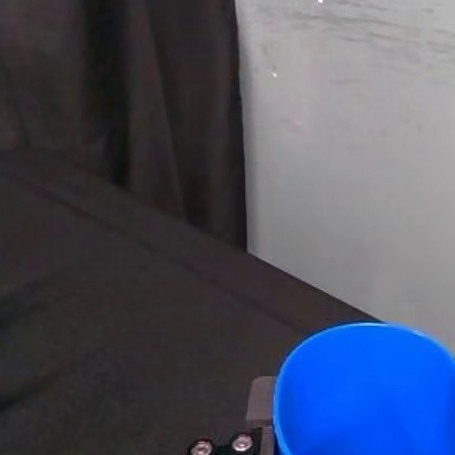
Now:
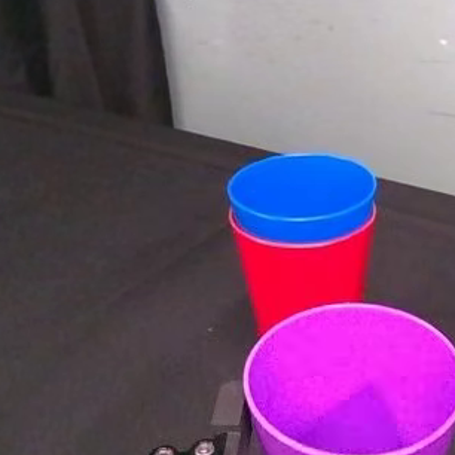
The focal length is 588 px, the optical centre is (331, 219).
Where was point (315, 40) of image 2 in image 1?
[402, 139]
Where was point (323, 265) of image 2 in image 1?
out of view
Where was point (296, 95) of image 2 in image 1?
[376, 189]
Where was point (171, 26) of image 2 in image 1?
[254, 100]
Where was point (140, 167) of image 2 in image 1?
[205, 312]
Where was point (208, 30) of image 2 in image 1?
[291, 110]
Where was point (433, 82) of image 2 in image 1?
out of view
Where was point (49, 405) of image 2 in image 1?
out of view
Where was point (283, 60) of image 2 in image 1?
[365, 152]
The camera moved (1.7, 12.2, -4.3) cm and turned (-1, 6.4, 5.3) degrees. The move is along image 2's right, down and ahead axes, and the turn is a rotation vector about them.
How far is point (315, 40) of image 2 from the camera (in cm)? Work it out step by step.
Match in image 1: (402, 139)
Lens distortion: small
Corrected for the turn = (402, 139) rotated by (1, -6.4, -5.3) degrees = (328, 126)
Parallax in y = 126 - 40 = 86 px
Pixels from centre = 126 - 219 = -93 px
Depth = (focal length * move down - pixels from centre * move ahead) / parallax = (588 * 12.2 - (-93) * (-4.3)) / 86 = (7173.6 - 399.9) / 86 = 6773.7 / 86 = 78.8 cm
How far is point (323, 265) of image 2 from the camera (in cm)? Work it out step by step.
Match in image 1: out of view, so can't triangulate
Depth by eye ~ 23.7 cm
